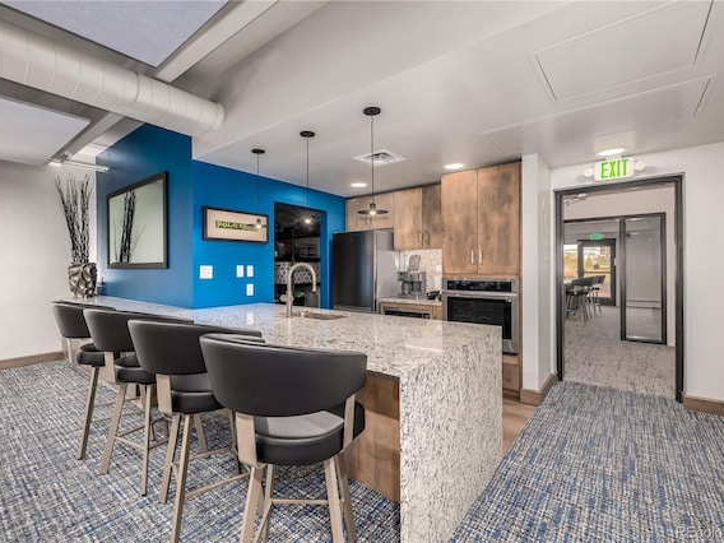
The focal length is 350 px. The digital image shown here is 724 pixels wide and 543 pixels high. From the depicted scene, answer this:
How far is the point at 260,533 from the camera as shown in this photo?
140 centimetres

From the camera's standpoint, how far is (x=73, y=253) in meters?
4.63

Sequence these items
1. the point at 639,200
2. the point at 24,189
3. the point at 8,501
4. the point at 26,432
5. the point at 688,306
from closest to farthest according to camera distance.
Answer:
1. the point at 8,501
2. the point at 26,432
3. the point at 688,306
4. the point at 24,189
5. the point at 639,200

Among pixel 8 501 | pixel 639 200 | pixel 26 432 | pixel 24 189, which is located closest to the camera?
pixel 8 501

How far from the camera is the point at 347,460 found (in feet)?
6.79

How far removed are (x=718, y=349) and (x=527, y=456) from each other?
6.97 feet

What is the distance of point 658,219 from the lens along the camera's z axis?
5503mm

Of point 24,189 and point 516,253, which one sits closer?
point 516,253

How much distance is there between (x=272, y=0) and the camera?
1760 millimetres

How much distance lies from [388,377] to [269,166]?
262cm

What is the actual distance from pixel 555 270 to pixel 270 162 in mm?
3215

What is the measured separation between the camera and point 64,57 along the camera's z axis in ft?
6.52

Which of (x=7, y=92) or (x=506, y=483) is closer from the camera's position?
(x=506, y=483)

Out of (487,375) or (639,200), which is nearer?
(487,375)

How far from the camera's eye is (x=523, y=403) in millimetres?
3331

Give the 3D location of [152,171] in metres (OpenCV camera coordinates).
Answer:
(-2.27, -1.08, 3.75)

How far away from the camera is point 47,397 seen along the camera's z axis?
336 cm

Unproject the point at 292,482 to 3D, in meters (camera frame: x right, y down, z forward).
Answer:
(-0.40, 1.20, 2.01)

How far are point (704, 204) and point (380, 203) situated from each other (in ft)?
10.4

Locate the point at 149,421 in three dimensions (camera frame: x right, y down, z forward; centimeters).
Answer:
(-123, 86, 201)

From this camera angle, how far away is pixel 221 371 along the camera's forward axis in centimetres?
111

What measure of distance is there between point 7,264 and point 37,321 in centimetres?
81

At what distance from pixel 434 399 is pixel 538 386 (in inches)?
91.5
